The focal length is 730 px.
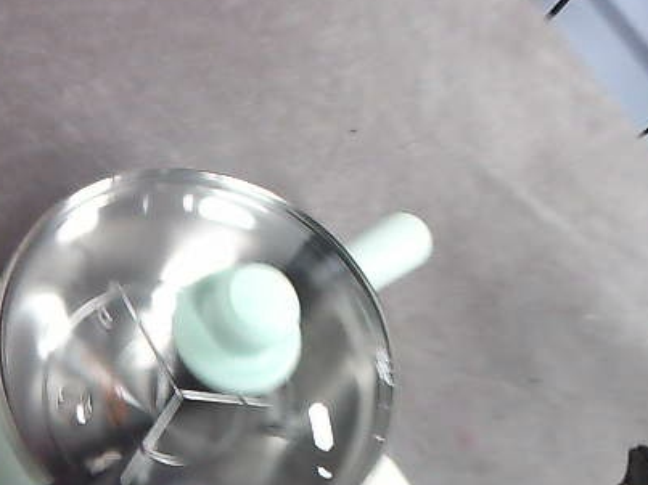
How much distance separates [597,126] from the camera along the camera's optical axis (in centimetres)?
76.5

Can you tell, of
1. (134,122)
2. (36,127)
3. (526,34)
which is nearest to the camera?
(36,127)

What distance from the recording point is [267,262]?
0.336m

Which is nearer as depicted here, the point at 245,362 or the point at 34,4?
the point at 245,362

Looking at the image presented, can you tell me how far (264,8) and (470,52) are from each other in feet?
0.718

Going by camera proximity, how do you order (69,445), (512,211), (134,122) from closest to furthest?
(69,445) → (134,122) → (512,211)

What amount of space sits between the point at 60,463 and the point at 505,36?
657 millimetres

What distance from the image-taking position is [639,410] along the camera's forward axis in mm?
580

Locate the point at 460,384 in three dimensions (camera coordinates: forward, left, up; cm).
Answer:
(51.4, -9.8, -10.2)

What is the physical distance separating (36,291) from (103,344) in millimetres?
32

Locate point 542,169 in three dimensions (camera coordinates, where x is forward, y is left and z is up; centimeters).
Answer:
(68.4, -20.6, 6.9)

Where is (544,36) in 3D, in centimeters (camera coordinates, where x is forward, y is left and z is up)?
(80.3, -24.1, 22.5)

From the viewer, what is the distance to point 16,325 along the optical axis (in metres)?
0.262

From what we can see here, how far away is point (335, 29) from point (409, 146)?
123 millimetres

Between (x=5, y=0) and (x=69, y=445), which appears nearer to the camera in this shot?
(x=69, y=445)

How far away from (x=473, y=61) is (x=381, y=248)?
0.394 metres

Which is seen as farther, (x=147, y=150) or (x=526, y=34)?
(x=526, y=34)

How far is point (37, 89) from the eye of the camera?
1.579ft

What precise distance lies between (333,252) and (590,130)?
0.513m

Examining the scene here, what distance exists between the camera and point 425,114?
64.4cm

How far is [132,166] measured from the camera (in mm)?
484

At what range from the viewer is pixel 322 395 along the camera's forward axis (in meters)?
0.317

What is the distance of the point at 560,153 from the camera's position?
2.327 ft
